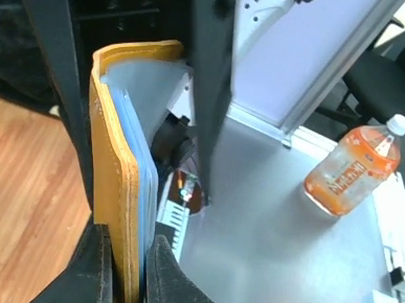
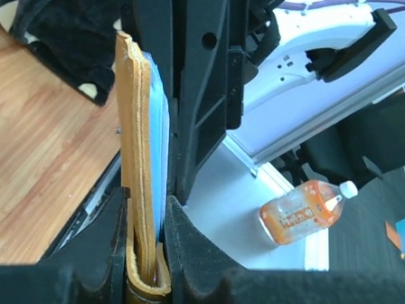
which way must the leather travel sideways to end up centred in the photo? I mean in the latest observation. right
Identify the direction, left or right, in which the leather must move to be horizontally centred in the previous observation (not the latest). right
